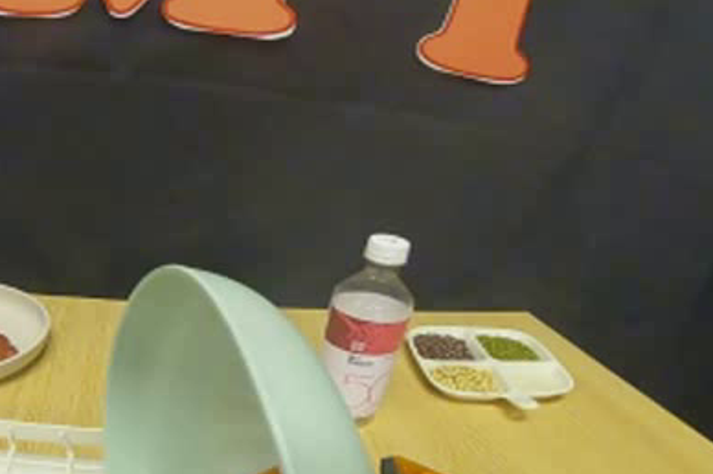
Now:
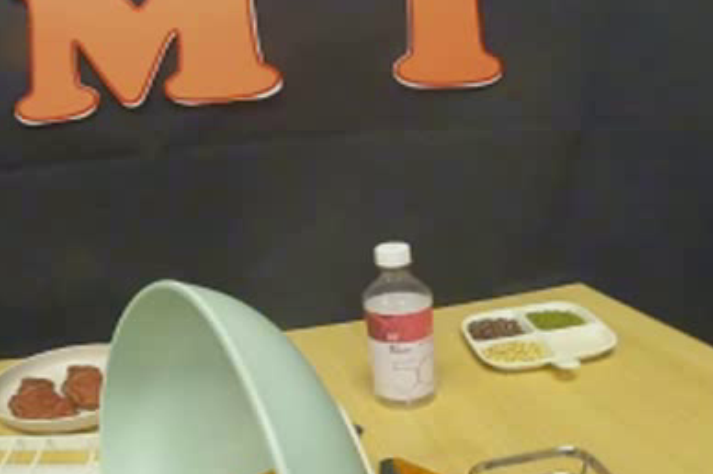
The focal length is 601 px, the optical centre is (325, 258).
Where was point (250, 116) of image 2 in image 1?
[244, 58]
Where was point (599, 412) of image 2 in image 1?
[548, 459]
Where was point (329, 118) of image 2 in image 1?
[328, 80]
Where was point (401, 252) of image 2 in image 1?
[398, 249]
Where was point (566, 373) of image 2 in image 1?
[519, 412]
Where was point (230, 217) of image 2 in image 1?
[185, 165]
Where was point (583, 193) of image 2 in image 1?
[562, 223]
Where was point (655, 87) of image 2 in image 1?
[664, 133]
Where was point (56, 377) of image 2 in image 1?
out of view
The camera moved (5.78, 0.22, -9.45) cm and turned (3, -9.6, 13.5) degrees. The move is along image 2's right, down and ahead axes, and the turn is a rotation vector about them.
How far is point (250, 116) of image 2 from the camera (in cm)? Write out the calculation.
In image 1: (244, 58)
Lens distortion: too large to triangulate
Depth by eye ≈ 73.4 cm
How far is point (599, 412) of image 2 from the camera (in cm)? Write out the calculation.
In image 1: (548, 459)
Lens distortion: too large to triangulate
Depth by eye ≈ 47.9 cm
